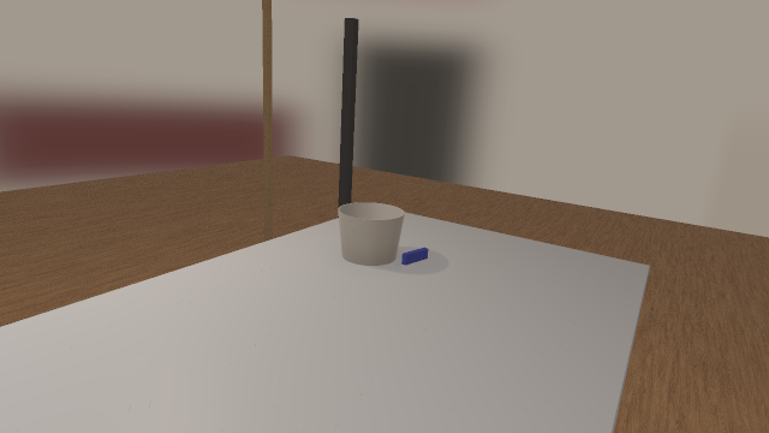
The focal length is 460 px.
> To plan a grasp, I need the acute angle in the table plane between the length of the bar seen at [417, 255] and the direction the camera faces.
45°
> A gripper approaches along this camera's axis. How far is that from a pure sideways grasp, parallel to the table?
16°
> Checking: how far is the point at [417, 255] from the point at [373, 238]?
11.0 centimeters
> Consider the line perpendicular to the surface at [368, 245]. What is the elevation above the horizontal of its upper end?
7°
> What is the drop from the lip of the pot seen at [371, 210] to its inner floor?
9.1 centimeters
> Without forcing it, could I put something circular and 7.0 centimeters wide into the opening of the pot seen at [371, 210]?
yes
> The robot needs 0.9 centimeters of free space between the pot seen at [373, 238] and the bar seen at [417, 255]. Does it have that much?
yes
